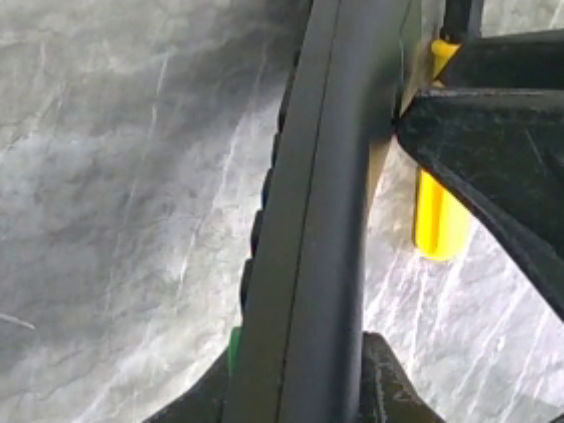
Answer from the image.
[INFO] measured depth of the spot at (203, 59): 0.200 m
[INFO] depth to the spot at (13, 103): 0.166 m
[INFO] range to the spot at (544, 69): 0.186 m
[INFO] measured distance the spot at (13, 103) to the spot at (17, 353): 0.056 m
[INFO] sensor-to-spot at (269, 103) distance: 0.222 m
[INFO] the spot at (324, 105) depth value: 0.128 m
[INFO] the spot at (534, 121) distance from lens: 0.155 m
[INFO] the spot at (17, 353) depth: 0.181 m
